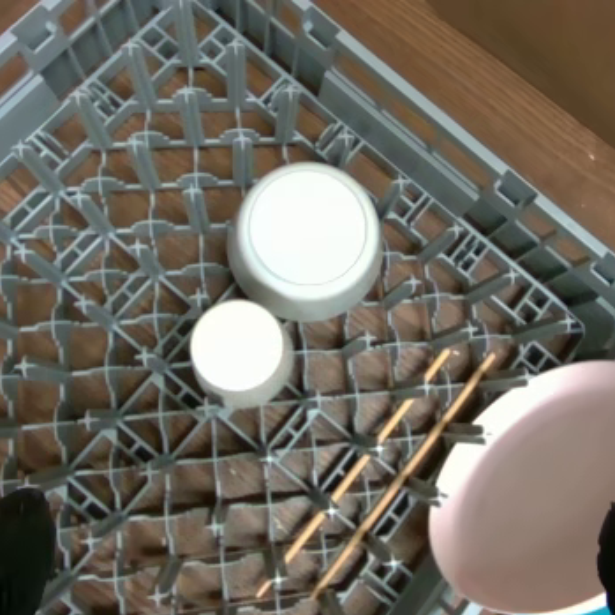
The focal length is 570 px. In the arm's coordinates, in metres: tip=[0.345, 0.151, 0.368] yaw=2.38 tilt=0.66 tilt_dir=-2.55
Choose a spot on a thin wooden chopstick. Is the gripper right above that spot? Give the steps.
Thin wooden chopstick: at (443, 355)
Where the gripper would land: (250, 447)
Error right in the image: about 0.155 m
Error up in the image: about 0.075 m
Image right, in the arm's axes = (cos(yaw), sin(yaw)) = (cos(2.38), sin(2.38)) = (-0.724, 0.690)
Image up, in the arm's axes = (-sin(yaw), cos(yaw)) = (-0.690, -0.724)
Move = error right * image right + error up * image up = 0.155 * (-0.724, 0.690) + 0.075 * (-0.690, -0.724) = (-0.164, 0.053) m
Target = tip + move = (0.345, 0.151) + (-0.164, 0.053) = (0.181, 0.204) m
Distance to move = sqrt((-0.164)^2 + 0.053^2) = 0.172 m
Lined up (within 0.02 m)? 0.172 >= 0.02, so no
